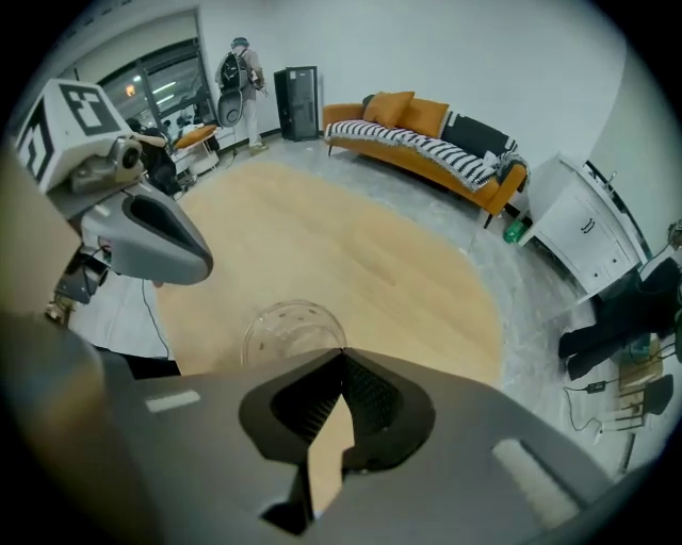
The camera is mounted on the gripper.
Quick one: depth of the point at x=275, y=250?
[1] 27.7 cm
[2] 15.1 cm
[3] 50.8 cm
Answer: 1
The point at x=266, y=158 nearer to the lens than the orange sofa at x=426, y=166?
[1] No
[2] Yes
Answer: 1
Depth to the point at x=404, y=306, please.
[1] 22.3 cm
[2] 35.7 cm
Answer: 1
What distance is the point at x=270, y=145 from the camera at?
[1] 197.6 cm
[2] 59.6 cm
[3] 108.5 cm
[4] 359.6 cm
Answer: 1
